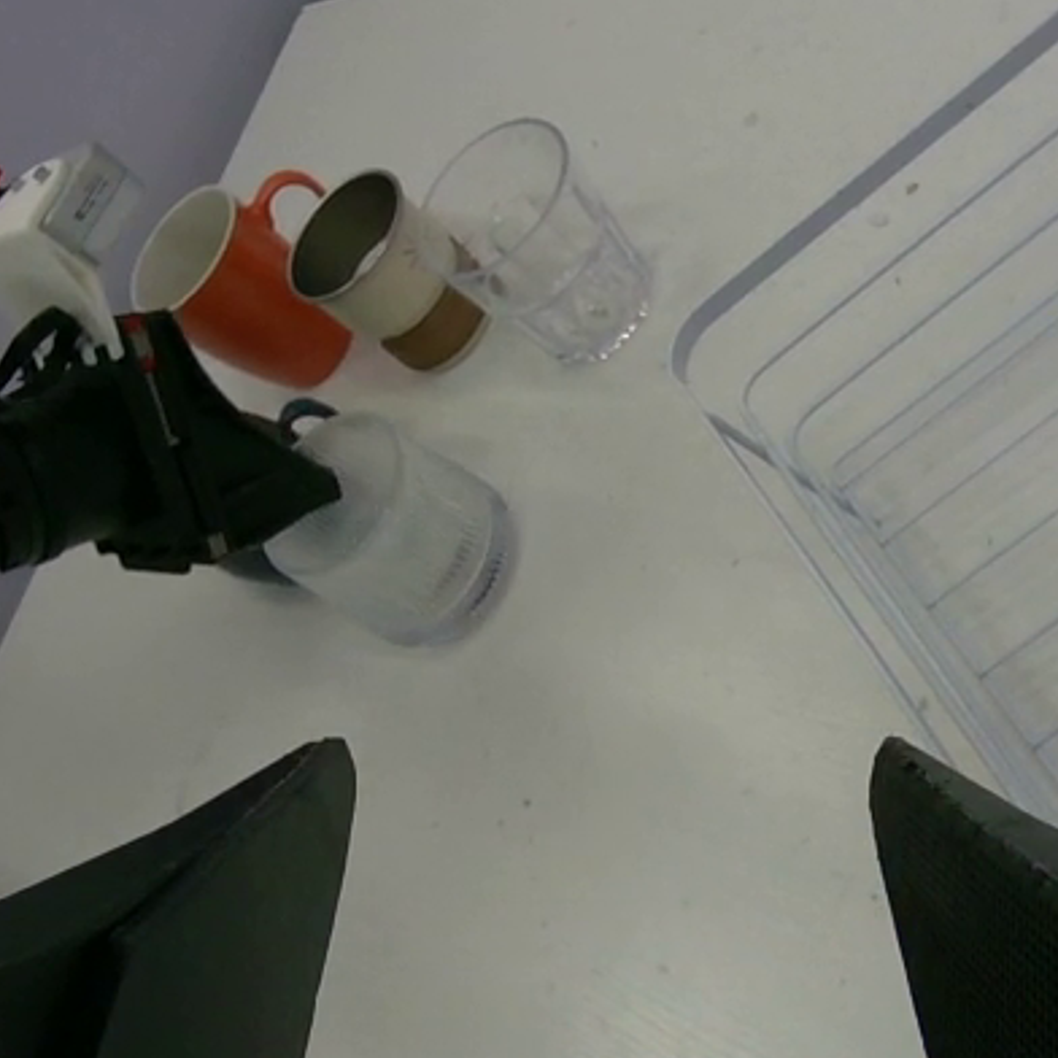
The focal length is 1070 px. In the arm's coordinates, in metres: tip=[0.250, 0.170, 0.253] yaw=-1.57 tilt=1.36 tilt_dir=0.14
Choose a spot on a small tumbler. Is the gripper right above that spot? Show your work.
Small tumbler: pixel (554, 271)
Spot straight below the gripper: (1014, 946)
Error right in the picture ~ -0.135 m
Error up in the picture ~ 0.286 m
Picture right, in the arm's axes = (cos(yaw), sin(yaw)) = (cos(-1.57), sin(-1.57)) = (0.001, -1.000)
Picture up, in the arm's axes = (-sin(yaw), cos(yaw)) = (1.000, 0.001)
Move = error right * picture right + error up * picture up = -0.135 * (0.001, -1.000) + 0.286 * (1.000, 0.001) = (0.286, 0.135) m
Goal = tip + move = (0.250, 0.170) + (0.286, 0.135) = (0.536, 0.305) m
Distance to move = sqrt(0.286**2 + 0.135**2) = 0.316 m
Lined up (within 0.02 m)? 0.316 >= 0.02, so no
